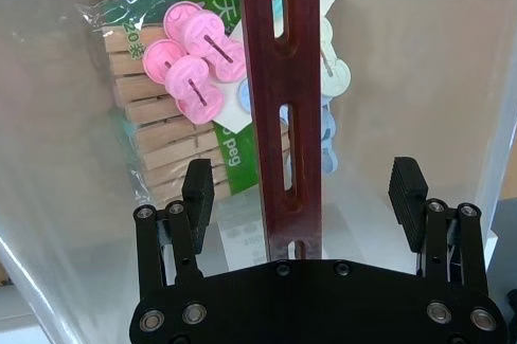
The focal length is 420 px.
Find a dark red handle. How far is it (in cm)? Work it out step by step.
Pixel: (275, 65)
Endpoints: (246, 67), (321, 66)
Apparent span = sqrt((321 - 246)**2 + (67 - 66)**2) = 75 px
Physical span ~ 1.9 cm
Depth = focal length * physical span / apparent span = 420 * 1.9 / 75 = 10.6 cm
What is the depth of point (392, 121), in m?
0.35
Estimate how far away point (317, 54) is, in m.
0.11
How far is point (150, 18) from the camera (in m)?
0.23
